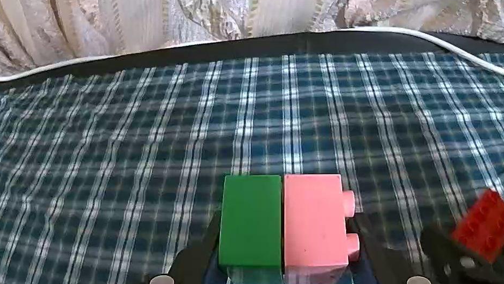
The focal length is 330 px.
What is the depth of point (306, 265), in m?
0.091
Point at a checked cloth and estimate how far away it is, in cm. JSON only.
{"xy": [71, 178], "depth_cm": 23.6}
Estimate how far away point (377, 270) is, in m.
0.084
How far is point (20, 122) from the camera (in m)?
0.287
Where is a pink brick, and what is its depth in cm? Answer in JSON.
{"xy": [315, 224], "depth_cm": 9.9}
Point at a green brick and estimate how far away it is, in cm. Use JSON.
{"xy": [249, 222], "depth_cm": 9.8}
